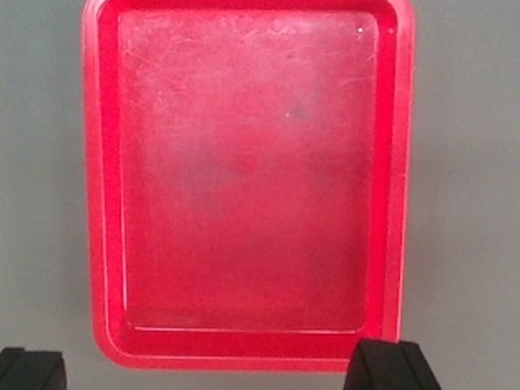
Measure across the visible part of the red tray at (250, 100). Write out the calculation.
Real size ≈ 26.2 cm
Edge pixels: (88, 175), (406, 175)
Apparent size = 406 − 88 = 318 px
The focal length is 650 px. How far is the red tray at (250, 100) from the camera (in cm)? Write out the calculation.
Depth = focal length × real size ÷ apparent size = 650 × 26.2 ÷ 318 = 53.6 cm
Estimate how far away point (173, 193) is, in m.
0.56
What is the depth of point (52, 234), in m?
0.57
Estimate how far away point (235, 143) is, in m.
0.55
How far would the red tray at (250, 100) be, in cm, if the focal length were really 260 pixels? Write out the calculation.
Depth = focal length × real size ÷ apparent size = 260 × 26.2 ÷ 318 = 21.4 cm
